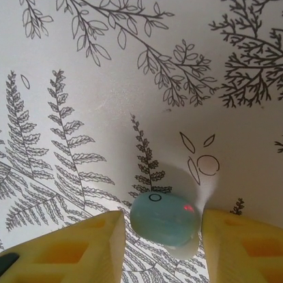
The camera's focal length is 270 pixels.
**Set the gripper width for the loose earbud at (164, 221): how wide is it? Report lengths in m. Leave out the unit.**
0.016

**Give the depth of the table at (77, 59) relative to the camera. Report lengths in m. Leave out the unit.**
0.083

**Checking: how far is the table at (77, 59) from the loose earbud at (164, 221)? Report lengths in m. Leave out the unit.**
0.057

